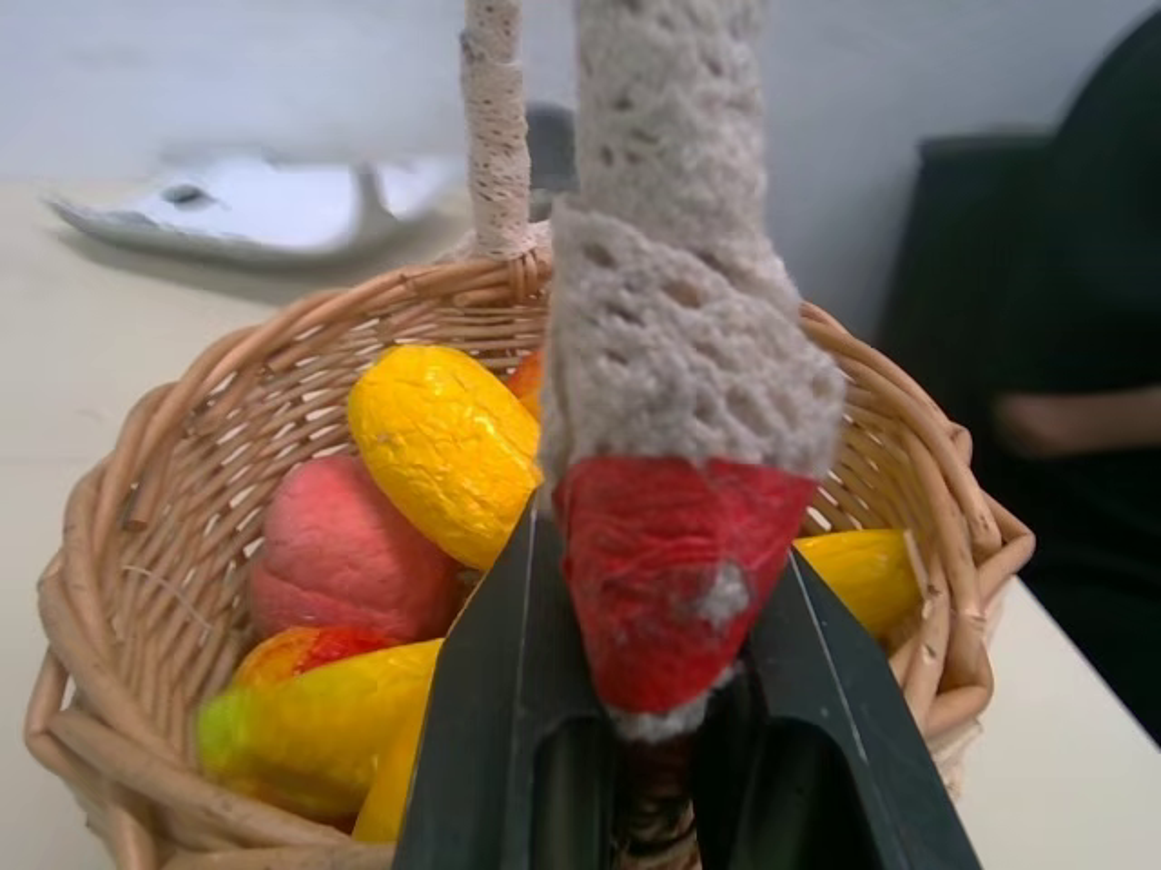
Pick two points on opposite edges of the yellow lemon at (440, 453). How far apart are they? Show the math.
True size ≈ 4.5 cm
Endpoints: (396, 506), (501, 382)
Size in pixels = √((501 − 396)² + (506 − 382)²) = 162 px
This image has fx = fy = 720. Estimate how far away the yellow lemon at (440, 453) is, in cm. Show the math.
Depth = focal length × true size ÷ size in pixels = 720 × 4.5 ÷ 162 = 20.0 cm
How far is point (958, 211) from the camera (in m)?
0.812
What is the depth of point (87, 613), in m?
0.122
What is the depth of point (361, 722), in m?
0.142
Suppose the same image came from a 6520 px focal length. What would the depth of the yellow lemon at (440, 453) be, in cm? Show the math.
Depth = focal length × true size ÷ size in pixels = 6520 × 4.5 ÷ 162 = 181.1 cm
